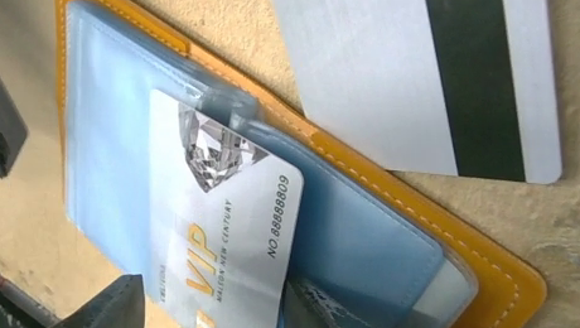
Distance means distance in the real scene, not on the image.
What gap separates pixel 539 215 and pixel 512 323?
0.080 ft

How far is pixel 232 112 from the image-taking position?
138 mm

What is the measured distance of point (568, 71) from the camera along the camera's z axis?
9.7cm

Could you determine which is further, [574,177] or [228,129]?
[228,129]

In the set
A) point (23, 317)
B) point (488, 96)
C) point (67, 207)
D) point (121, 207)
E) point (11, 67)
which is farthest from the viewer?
point (23, 317)

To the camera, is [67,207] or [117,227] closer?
[117,227]

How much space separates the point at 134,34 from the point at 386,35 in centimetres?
7.7

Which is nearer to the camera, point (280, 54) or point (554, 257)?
point (554, 257)

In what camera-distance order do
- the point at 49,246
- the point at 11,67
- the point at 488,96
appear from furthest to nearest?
the point at 49,246
the point at 11,67
the point at 488,96

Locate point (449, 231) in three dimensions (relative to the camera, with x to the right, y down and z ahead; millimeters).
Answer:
(33, 14, 118)

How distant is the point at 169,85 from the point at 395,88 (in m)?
0.062

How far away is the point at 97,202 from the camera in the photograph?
18.9 cm

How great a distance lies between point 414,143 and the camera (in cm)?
11.4

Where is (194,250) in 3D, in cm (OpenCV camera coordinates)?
(-2.9, 2.6, 15.9)

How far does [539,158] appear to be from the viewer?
0.098 meters

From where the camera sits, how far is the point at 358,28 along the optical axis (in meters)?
0.111

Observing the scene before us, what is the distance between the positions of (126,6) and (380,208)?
9.1 cm

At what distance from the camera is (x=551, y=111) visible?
93mm

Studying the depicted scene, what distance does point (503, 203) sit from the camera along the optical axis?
0.111 meters

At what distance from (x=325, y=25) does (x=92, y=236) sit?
13.2cm

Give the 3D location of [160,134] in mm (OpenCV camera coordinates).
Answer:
(-37, -8, 152)

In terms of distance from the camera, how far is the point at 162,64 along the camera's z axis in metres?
0.144

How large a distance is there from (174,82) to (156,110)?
1.1cm
